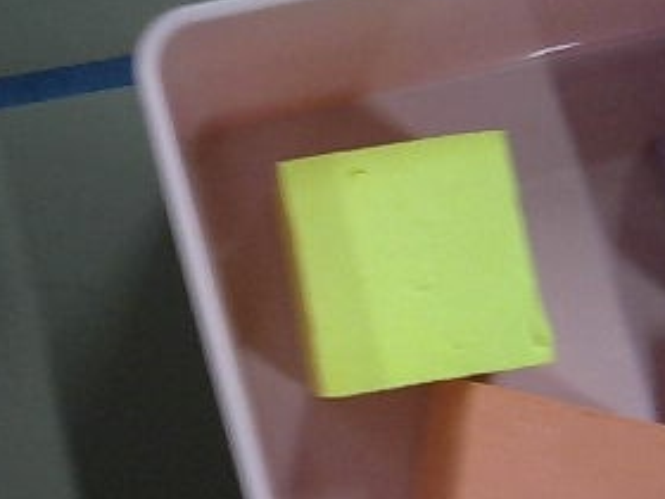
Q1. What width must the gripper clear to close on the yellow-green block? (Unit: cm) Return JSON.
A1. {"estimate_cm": 6.1}

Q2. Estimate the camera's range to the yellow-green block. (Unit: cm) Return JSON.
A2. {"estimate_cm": 28.5}

